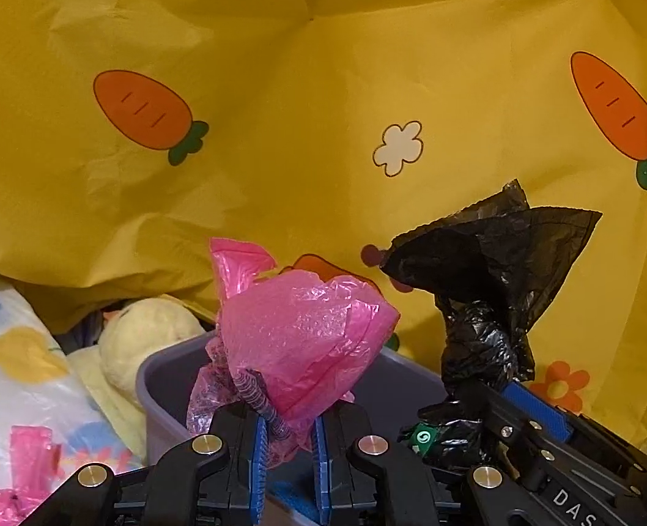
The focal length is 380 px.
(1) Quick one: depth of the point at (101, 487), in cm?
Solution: 5.5
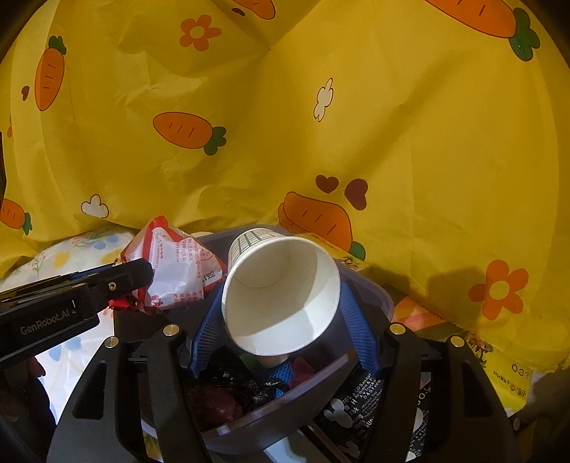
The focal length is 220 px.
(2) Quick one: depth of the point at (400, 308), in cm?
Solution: 26.0
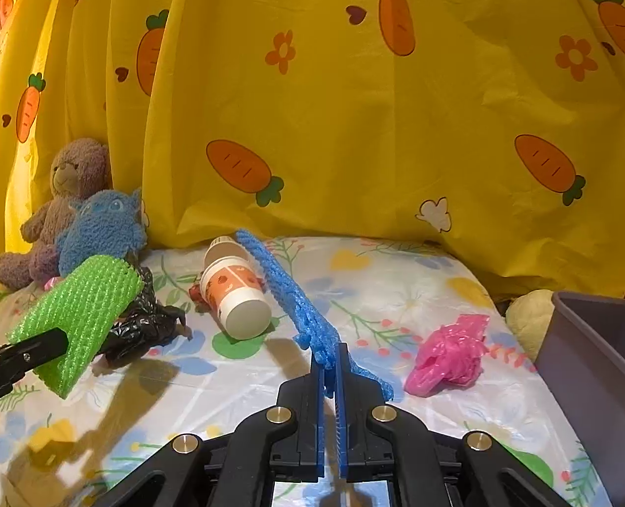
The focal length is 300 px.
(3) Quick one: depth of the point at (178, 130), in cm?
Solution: 43.7
